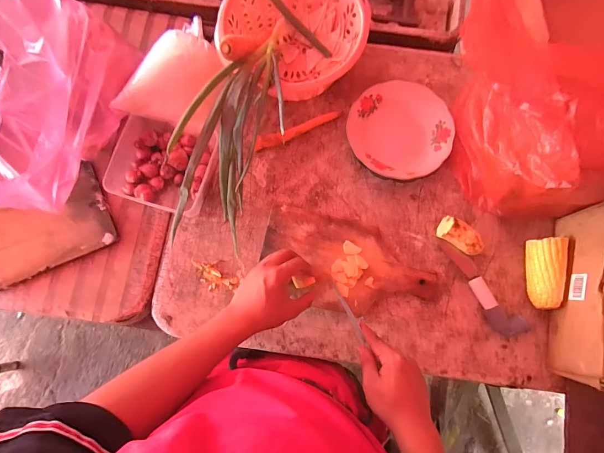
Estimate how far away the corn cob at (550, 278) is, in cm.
54.6
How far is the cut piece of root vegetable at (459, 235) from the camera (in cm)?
55.4
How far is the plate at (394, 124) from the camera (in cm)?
58.8
